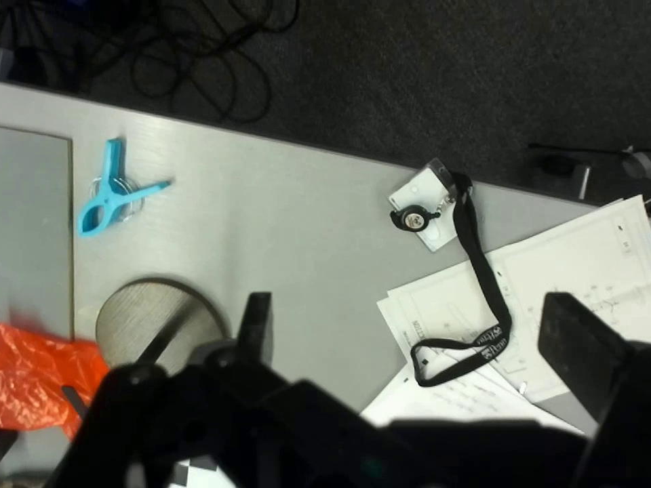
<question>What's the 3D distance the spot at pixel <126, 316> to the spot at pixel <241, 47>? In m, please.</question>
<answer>I get 0.84 metres.</answer>
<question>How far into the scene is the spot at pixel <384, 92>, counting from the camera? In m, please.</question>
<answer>The spot at pixel <384, 92> sits about 1.23 metres away.</answer>
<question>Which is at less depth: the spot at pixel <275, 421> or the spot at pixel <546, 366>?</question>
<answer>I'd say the spot at pixel <275, 421>.</answer>
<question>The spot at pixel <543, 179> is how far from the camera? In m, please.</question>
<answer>It's about 1.27 metres away.</answer>
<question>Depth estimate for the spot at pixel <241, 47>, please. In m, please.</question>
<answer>Looks like 1.22 metres.</answer>
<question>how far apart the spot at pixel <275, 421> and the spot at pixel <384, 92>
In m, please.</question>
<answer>Straight line: 1.22 metres.</answer>
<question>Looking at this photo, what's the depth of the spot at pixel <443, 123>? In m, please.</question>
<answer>I'd estimate 1.24 metres.</answer>
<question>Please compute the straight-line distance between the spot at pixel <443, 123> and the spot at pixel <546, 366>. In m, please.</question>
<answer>The distance is about 0.78 metres.</answer>
